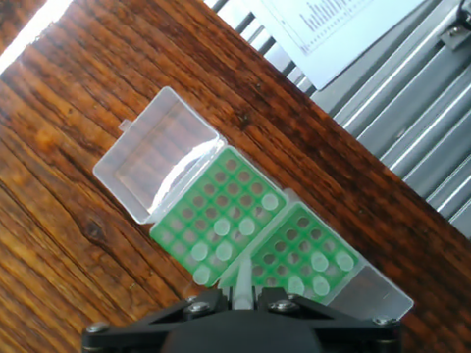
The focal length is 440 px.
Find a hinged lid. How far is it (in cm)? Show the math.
Location: (167, 145)
Edge pixels: (116, 196), (196, 112)
Span in pixels = sqrt((196 - 116)**2 + (196 - 112)**2) = 116 px
Physical span ~ 13.0 cm
Distance from the camera = focal length * physical span / span in pixels = 440 * 13.0 / 116 = 49.3 cm
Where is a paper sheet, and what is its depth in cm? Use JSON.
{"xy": [324, 30], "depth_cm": 54.4}
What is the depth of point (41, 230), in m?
0.58
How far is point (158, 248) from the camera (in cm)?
57.7
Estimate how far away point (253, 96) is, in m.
0.56
